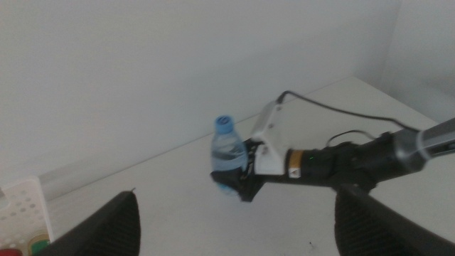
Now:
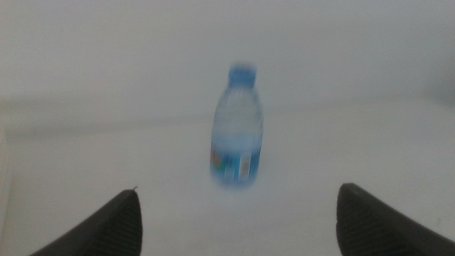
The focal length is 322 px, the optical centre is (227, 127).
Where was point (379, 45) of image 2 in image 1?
[314, 45]
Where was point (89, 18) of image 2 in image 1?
[88, 103]
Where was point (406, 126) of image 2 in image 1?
[340, 110]
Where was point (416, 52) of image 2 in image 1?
[346, 39]
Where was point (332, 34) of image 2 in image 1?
[273, 51]
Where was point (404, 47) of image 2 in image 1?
[335, 39]
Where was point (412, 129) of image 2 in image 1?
[345, 112]
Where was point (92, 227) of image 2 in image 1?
on the gripper
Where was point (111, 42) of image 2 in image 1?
[107, 112]
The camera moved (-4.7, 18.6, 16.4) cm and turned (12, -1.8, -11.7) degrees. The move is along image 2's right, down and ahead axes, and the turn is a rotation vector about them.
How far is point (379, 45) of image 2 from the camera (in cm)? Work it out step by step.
Same point in image 1: (314, 45)
Lens distortion: small
With the camera's turn undone = (314, 45) rotated by (-12, 1.8, 11.7) degrees = (330, 133)
Disparity in y = 133 - 45 = 88 px
Pixels from centre = 133 - 127 = 6 px
Depth = (focal length * move down - pixels from centre * move ahead) / disparity = (322 * 18.6 - 6 * 16.4) / 88 = (5989.2 - 98.4) / 88 = 5890.8 / 88 = 66.9 cm
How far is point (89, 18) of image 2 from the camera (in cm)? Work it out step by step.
Same point in image 1: (88, 103)
Lens distortion: small
With the camera's turn undone = (88, 103) rotated by (-12, 1.8, 11.7) degrees = (101, 144)
Disparity in y = 144 - 18 = 126 px
Pixels from centre = 144 - 127 = 17 px
Depth = (focal length * move down - pixels from centre * move ahead) / disparity = (322 * 18.6 - 17 * 16.4) / 126 = (5989.2 - 278.8) / 126 = 5710.4 / 126 = 45.3 cm
